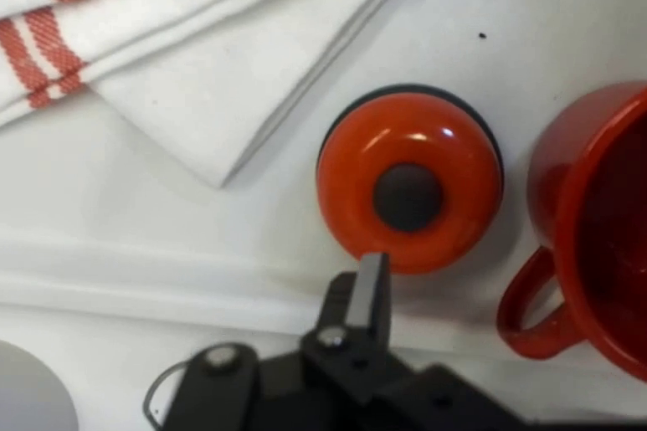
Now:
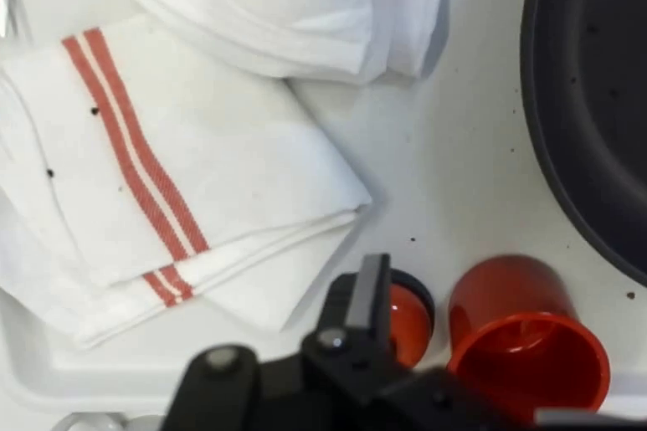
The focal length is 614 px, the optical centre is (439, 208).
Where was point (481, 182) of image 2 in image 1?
out of view
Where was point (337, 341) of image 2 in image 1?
on the gripper
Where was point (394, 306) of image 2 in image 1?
[443, 123]
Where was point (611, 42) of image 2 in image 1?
out of view
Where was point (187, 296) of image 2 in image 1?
[69, 84]
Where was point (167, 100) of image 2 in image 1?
out of view
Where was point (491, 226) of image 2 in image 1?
[620, 24]
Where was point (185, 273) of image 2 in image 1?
[71, 31]
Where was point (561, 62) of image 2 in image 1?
out of view
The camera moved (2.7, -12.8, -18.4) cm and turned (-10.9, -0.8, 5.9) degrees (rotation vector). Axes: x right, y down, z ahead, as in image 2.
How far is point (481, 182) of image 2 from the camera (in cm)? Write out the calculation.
Match in image 1: out of view, so can't triangulate
Estimated depth ≈ 38.1 cm
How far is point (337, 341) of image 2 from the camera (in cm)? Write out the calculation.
Match in image 1: it moves with the camera, so can't triangulate
Estimated depth ≈ 11.2 cm
